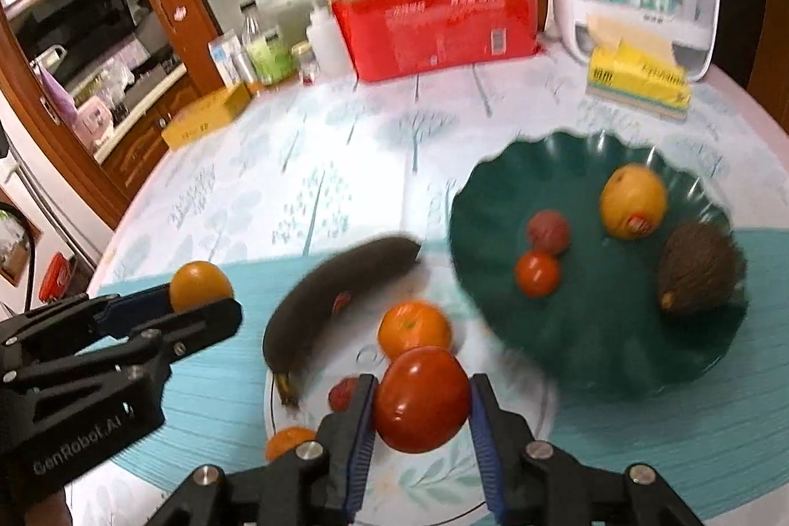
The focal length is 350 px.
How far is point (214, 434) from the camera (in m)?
0.226
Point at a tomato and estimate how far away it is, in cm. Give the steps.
Location: (422, 400)
Endpoints: (374, 400), (470, 400)
Span in the image = 470 − 374 = 96 px
True span ≈ 2.9 cm
Depth = focal length × true span ÷ span in the image = 350 × 2.9 ÷ 96 = 10.6 cm
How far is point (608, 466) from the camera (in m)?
0.170
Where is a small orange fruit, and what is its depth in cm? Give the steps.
Location: (416, 323)
Endpoints: (378, 334), (448, 321)
Span in the image = √((448 − 378)² + (334 − 321)²) = 71 px
True span ≈ 4.4 cm
Depth = focal length × true span ÷ span in the image = 350 × 4.4 ÷ 71 = 21.7 cm
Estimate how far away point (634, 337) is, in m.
0.201
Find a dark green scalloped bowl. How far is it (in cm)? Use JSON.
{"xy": [600, 333], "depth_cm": 20.9}
